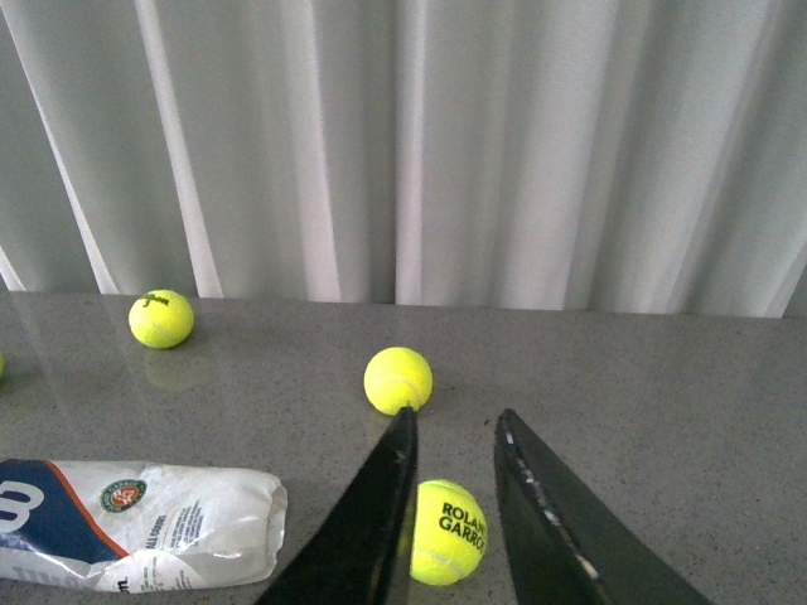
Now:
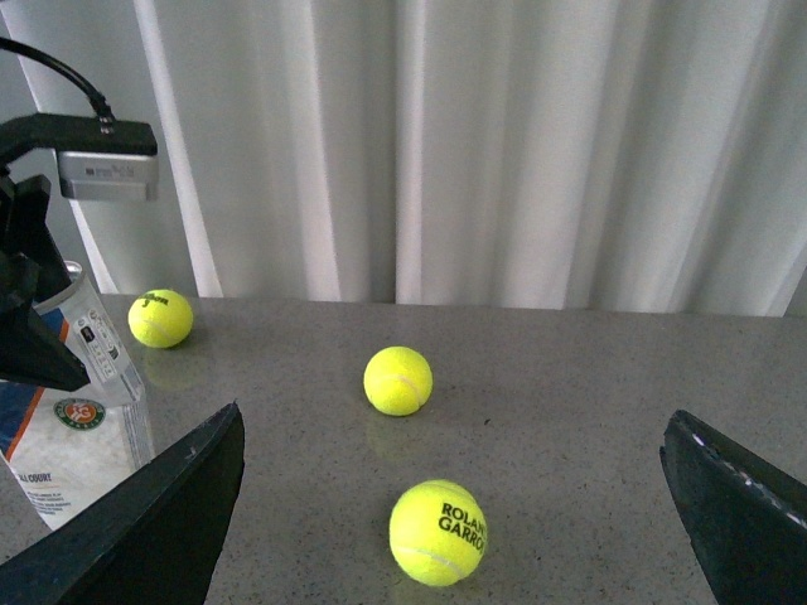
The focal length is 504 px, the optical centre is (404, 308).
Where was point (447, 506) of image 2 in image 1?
[447, 505]
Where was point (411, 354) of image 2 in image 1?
[412, 355]
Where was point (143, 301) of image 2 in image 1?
[143, 302]
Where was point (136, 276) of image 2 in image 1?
[137, 277]
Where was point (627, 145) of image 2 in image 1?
[626, 147]
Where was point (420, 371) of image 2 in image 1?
[420, 371]
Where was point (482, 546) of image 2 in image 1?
[482, 545]
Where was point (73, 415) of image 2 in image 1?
moved
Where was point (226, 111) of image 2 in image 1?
[227, 112]
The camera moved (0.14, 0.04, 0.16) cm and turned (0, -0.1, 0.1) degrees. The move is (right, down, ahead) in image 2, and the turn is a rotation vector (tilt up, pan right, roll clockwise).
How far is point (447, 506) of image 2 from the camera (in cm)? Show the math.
Same point in image 1: (447, 505)
Lens distortion: small
Without the rotation = (447, 505) rotated by (0, 0.1, -0.1) degrees = (448, 505)
Disparity in x = 448 − 447 = 1 px, too small to triangulate
Depth ≈ 33.3 cm
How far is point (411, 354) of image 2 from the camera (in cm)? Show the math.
Same point in image 1: (412, 355)
Lens distortion: small
Without the rotation = (412, 355) rotated by (0, 0.1, -0.1) degrees = (413, 355)
Disparity in x = 413 − 411 = 2 px, too small to triangulate
Depth ≈ 49.2 cm
